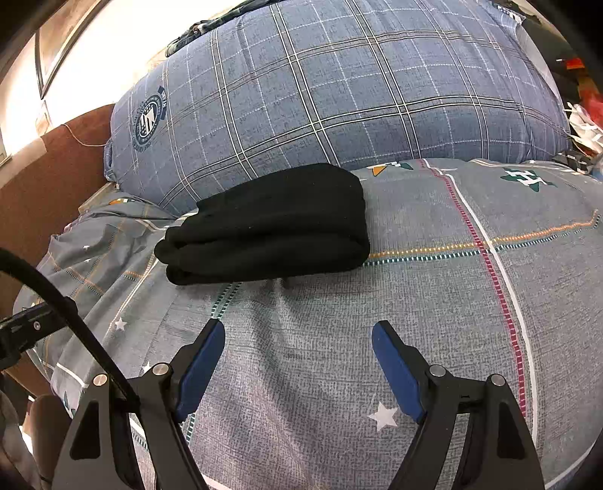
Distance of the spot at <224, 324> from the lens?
7.0 in
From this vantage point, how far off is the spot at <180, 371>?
2.8 in
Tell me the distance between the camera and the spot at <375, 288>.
6.3 in
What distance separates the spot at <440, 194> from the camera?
8.6 in
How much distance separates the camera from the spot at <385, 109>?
12.5 in
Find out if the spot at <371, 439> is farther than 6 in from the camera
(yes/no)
No
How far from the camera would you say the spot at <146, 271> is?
12.8 in
